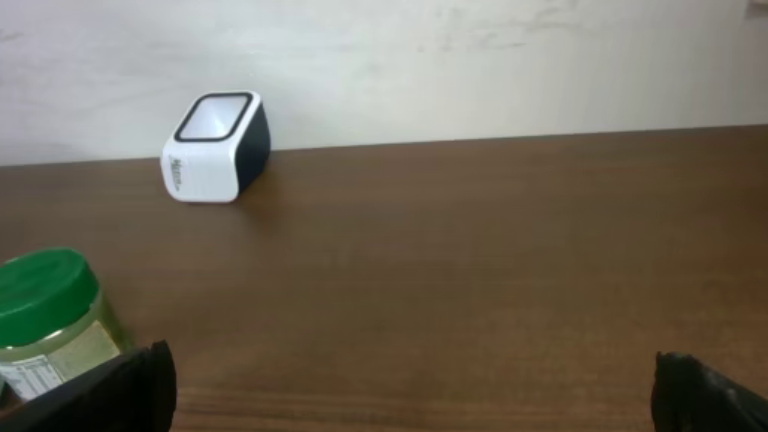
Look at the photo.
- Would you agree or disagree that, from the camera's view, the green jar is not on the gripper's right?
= agree
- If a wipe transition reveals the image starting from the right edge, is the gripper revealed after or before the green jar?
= before
